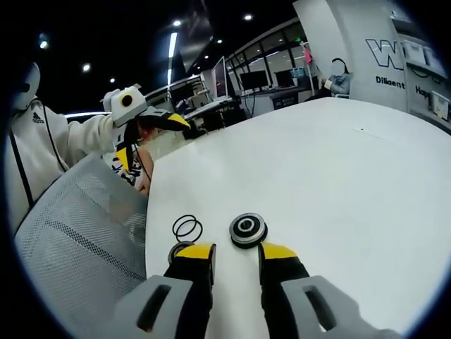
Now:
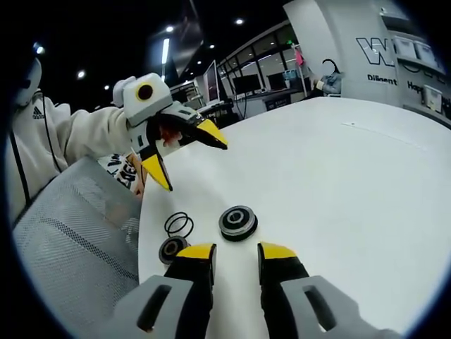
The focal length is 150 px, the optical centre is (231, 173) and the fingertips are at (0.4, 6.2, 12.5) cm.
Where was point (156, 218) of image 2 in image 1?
[163, 217]
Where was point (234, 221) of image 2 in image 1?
[245, 229]
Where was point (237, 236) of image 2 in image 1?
[247, 244]
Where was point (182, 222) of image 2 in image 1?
[190, 225]
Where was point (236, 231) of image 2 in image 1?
[246, 239]
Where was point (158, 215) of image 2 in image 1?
[165, 214]
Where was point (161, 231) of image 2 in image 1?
[169, 232]
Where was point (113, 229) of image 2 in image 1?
[118, 229]
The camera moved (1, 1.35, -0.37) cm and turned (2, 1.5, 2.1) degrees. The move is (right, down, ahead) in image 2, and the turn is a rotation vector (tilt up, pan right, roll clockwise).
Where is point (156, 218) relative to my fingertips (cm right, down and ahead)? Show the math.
Match in image 1: (163, 217)
Lens distortion: too large to triangulate
Estimated depth ≈ 23.6 cm
Right of the camera ≈ -13.5 cm
Down from the camera ≈ 8.1 cm
From the fingertips = (right, down, depth) - fingertips = (-13.5, 8.1, 23.6) - (0.4, 6.2, 12.5) = (-13.9, 1.9, 11.1) cm
Is that point where the fingertips would close? no
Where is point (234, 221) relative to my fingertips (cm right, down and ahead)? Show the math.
Match in image 1: (245, 229)
Lens distortion: too large to triangulate
Estimated depth ≈ 16.0 cm
Right of the camera ≈ 0.3 cm
Down from the camera ≈ 5.3 cm
From the fingertips = (right, down, depth) - fingertips = (0.3, 5.3, 16.0) - (0.4, 6.2, 12.5) = (-0.1, -0.9, 3.5) cm
Is that point where the fingertips would close? no
